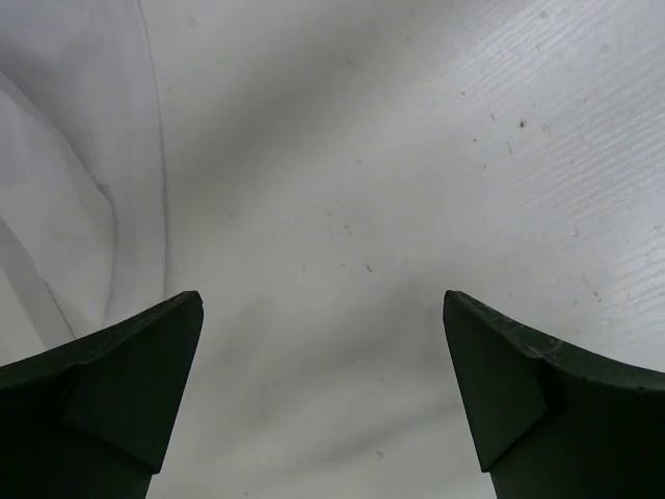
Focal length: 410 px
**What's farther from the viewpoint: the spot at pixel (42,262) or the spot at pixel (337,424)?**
spot at pixel (42,262)

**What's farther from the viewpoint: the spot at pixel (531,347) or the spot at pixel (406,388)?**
spot at pixel (406,388)

